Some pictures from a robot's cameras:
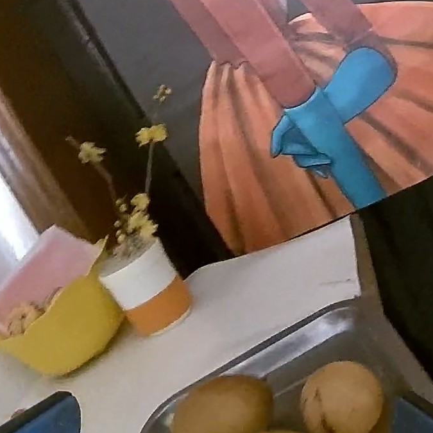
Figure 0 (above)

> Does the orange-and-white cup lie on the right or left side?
Left.
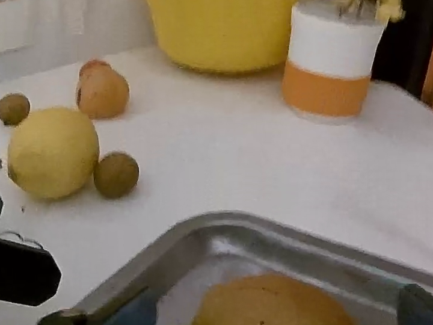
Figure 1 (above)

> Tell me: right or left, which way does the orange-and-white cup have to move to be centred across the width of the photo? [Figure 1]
Left.
